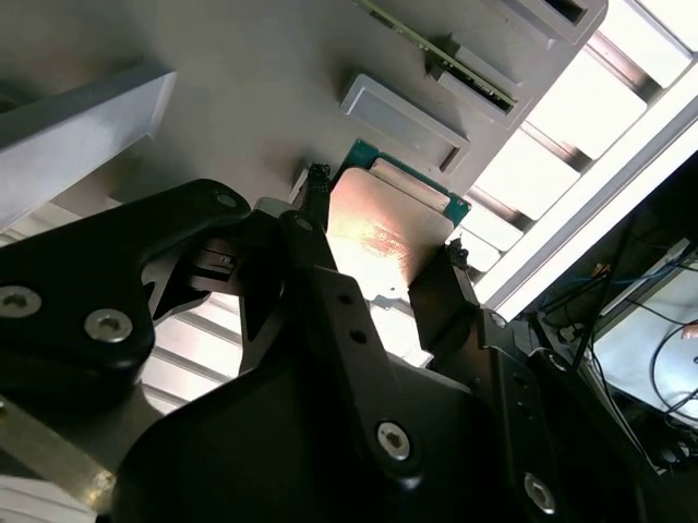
Q: What is the depth value of the cpu at <381, 234>?
A: ~14.4 cm.
Q: Distance of the spot at pixel <429, 147> from the lens?
A: ~19.0 cm.
Q: What's the z-distance of the spot at pixel <273, 21> from the camera?
A: ~17.4 cm.
Q: Does the spot at pixel <525, 501> or the spot at pixel <663, 175> sit farther from the camera?
A: The spot at pixel <663, 175>.
